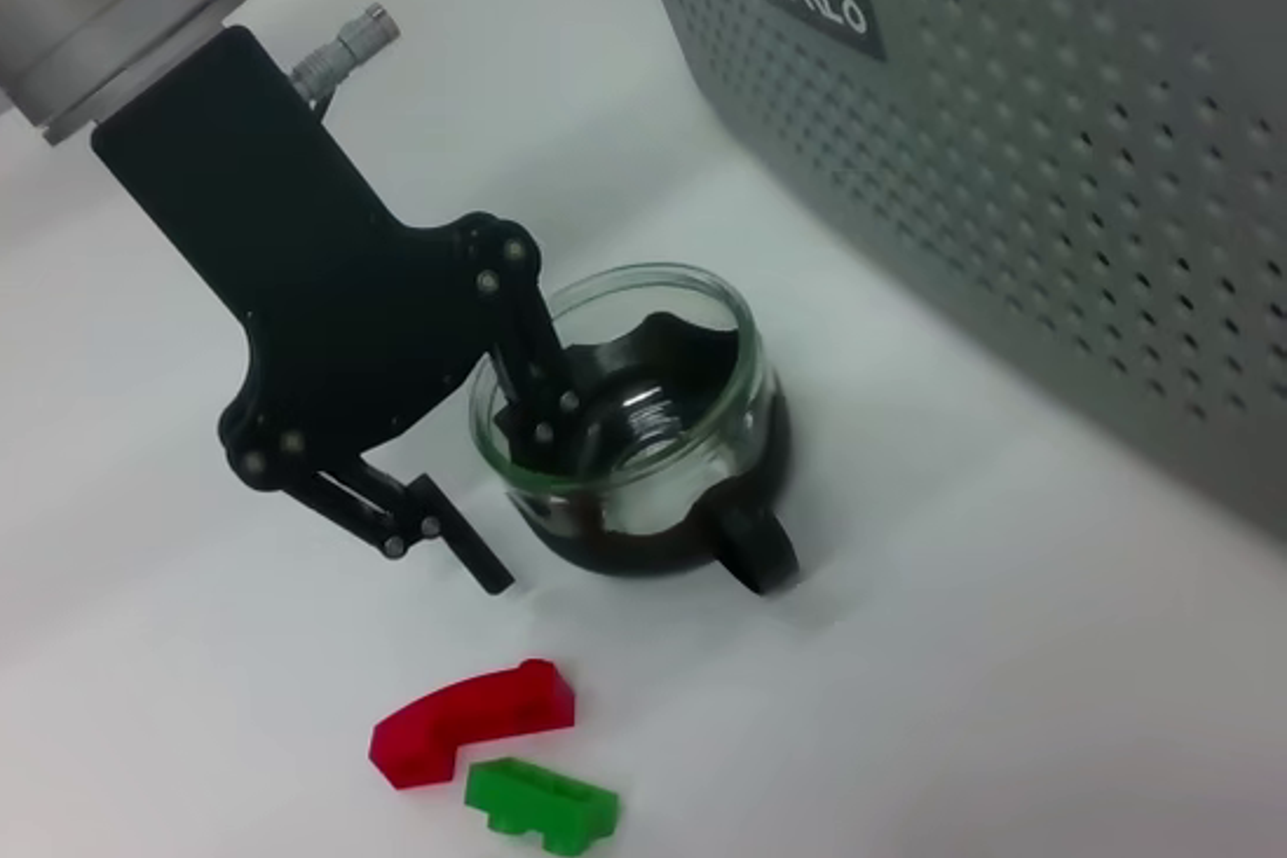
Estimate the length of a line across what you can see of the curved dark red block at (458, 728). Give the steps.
True size ≈ 4.9 cm
Endpoints: (377, 765), (563, 681)
Size in pixels = √((563 - 377)² + (765 - 681)²) = 204 px
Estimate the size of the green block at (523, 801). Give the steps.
True size ≈ 3.5 cm
Endpoints: (466, 781), (612, 833)
Size in pixels = √((612 - 466)² + (833 - 781)²) = 155 px
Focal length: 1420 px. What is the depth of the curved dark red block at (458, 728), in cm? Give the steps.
Depth = focal length · true size / size in pixels = 1420 · 4.9 / 204 = 34.1 cm
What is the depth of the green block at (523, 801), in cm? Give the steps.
Depth = focal length · true size / size in pixels = 1420 · 3.5 / 155 = 32.1 cm
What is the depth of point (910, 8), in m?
0.290
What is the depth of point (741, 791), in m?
0.313
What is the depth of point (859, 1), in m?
0.309
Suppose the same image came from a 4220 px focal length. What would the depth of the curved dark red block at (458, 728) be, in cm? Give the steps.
Depth = focal length · true size / size in pixels = 4220 · 4.9 / 204 = 101.4 cm
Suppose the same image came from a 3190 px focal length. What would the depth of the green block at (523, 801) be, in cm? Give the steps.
Depth = focal length · true size / size in pixels = 3190 · 3.5 / 155 = 72.0 cm
